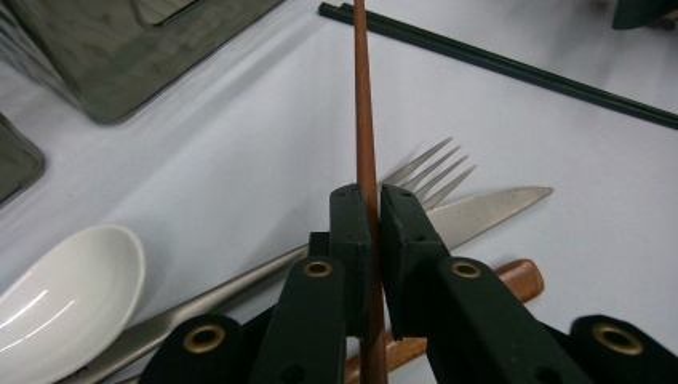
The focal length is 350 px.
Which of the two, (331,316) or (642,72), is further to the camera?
(642,72)

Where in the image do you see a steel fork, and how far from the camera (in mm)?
(432, 170), 165 mm

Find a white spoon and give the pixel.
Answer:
(67,288)

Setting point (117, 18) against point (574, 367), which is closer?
point (574, 367)

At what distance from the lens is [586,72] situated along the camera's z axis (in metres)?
0.225

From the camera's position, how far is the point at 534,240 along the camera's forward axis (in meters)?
0.159

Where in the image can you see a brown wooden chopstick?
[363,112]

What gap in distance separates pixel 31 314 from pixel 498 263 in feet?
0.566

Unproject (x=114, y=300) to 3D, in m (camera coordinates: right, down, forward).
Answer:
(-0.071, 0.034, 0.109)

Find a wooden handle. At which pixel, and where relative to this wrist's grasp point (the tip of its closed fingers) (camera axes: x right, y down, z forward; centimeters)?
[520, 280], offset (6.4, 2.9, 2.7)

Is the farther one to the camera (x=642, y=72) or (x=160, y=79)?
(x=642, y=72)

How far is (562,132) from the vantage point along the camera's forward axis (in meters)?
0.195

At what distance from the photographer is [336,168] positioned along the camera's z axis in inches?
6.40

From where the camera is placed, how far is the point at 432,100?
0.633 feet

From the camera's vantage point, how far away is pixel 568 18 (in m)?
0.253

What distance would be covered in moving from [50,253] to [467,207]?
6.19 inches

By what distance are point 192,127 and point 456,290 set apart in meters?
0.142

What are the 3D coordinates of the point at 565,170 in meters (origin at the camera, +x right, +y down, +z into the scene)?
(0.120, -0.012, 0.182)

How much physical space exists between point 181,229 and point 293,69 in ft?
0.339

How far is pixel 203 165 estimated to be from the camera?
0.153m

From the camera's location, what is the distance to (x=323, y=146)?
16.7 centimetres
